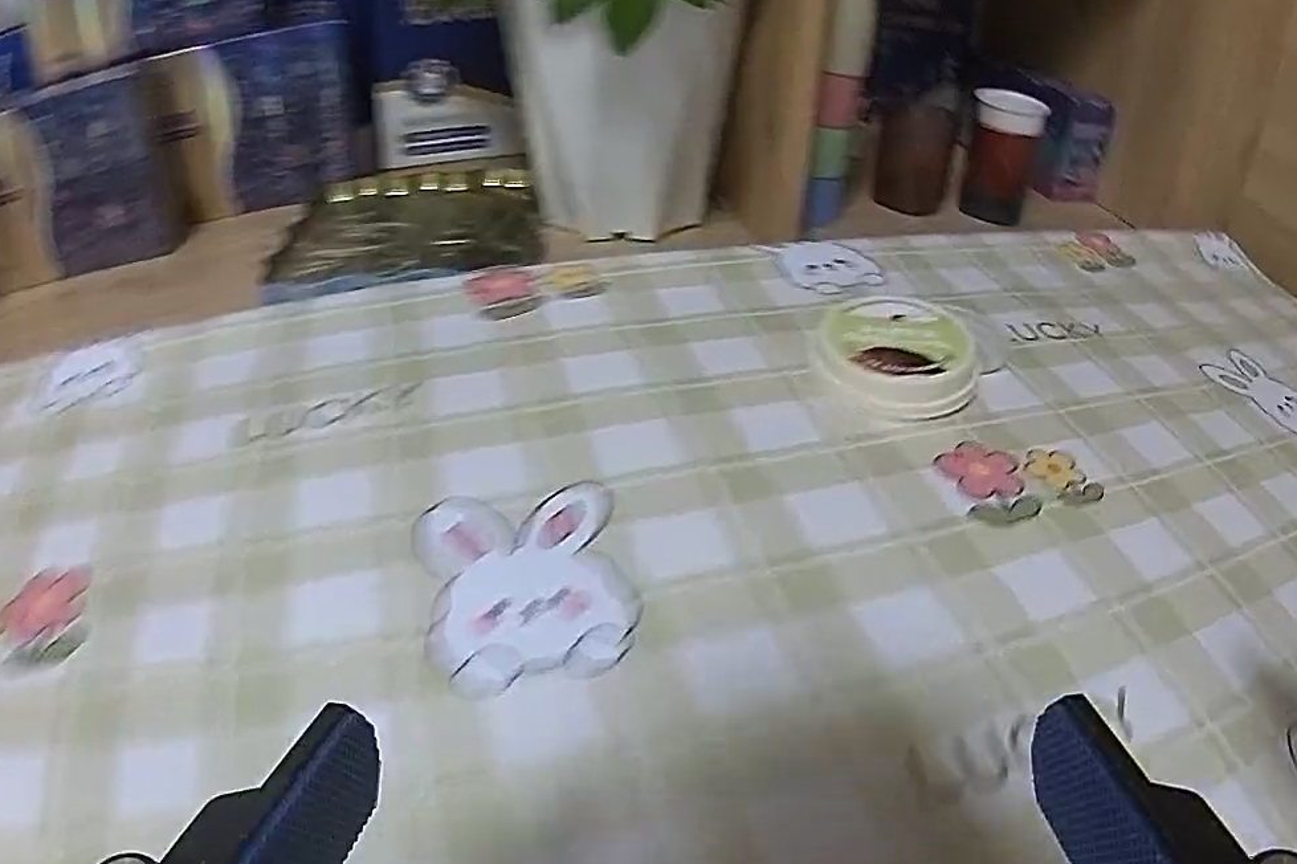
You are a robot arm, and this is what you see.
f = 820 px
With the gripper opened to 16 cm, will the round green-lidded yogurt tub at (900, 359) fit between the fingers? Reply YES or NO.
YES
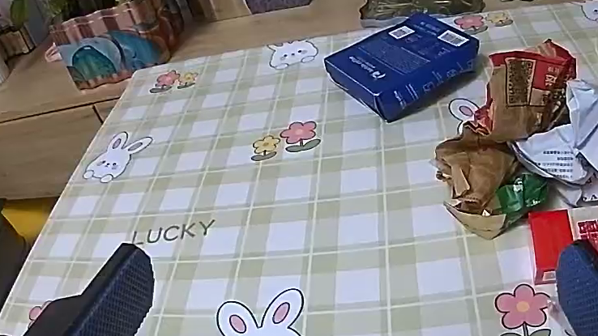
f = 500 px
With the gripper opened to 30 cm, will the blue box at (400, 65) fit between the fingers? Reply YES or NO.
YES
